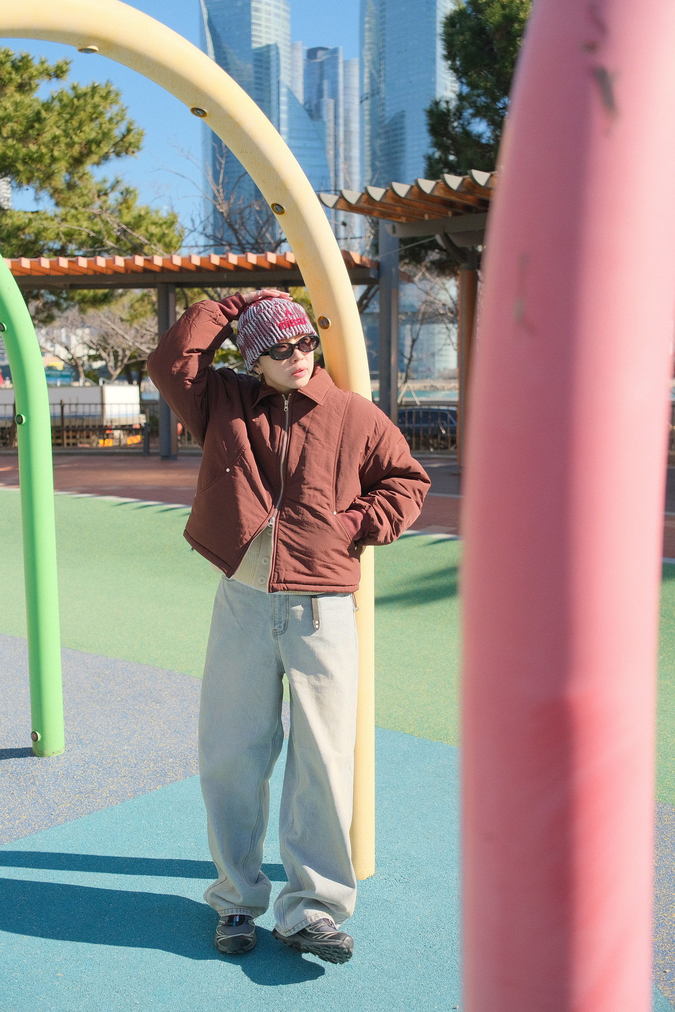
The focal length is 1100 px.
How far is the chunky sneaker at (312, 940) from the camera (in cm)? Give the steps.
Edge pixels: (273, 929), (352, 956)
Actual size parallel to the image plane ≈ 21.7 cm
Size in the image = √((352 - 273)² + (956 - 929)²) = 83 px
Distance = focal length × actual size / size in the image = 1100 × 21.7 / 83 = 287.6 cm
